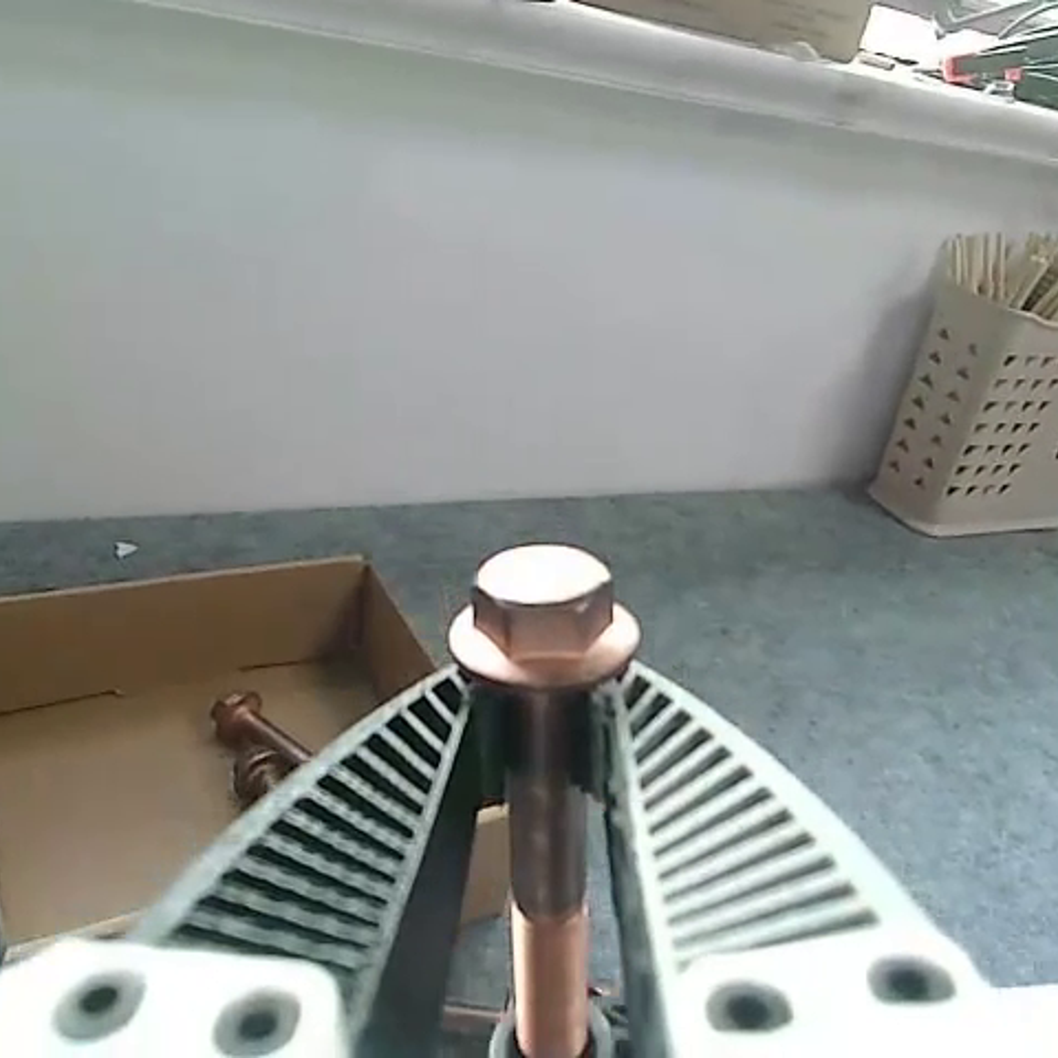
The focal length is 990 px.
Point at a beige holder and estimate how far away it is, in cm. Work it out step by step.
Pixel: (1012, 397)
Edge pixels: (971, 532), (1042, 321)
Size in the image = sqrt((1042 - 971)^2 + (532 - 321)^2) = 223 px
True size: about 15.2 cm
Distance from the camera = focal length * true size / size in the image = 990 * 15.2 / 223 = 67.5 cm
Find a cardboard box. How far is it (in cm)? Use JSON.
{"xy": [91, 761], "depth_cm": 36.2}
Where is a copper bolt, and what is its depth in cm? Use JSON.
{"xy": [236, 717], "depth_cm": 37.8}
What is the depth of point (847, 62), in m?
0.562
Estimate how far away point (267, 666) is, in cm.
42.3
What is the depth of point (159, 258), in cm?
44.7
